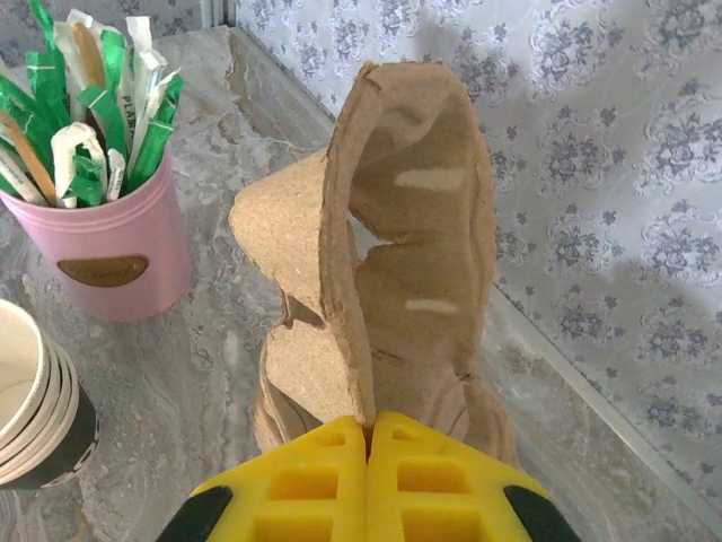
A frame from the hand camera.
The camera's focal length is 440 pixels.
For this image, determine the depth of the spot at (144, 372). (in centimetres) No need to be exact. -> Close to 37 cm.
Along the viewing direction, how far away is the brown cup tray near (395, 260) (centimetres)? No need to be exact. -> 15 cm.
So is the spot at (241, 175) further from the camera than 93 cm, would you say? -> no
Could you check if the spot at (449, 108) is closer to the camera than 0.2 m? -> yes
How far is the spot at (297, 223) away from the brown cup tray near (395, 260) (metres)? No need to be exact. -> About 0.07 m.
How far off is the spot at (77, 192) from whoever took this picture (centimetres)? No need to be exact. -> I'd say 24 cm.
